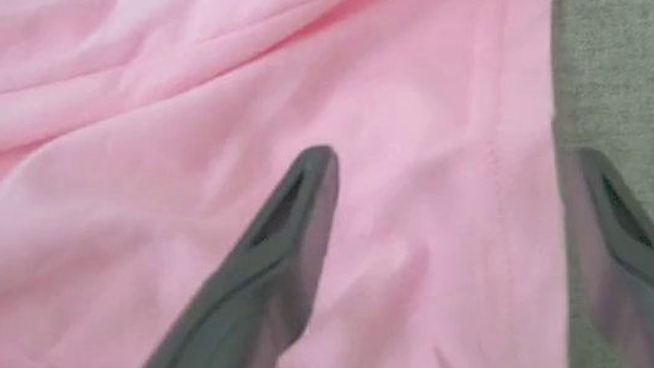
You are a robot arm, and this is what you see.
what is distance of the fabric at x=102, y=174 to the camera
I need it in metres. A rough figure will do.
roughly 0.16 metres
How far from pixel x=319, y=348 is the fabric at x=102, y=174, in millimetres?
roughly 66 millimetres
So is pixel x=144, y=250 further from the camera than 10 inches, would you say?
no
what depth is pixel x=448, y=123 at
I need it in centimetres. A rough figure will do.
roughly 14 centimetres
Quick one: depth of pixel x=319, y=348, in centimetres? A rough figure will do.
roughly 14 centimetres
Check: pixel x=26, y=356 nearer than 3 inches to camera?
no
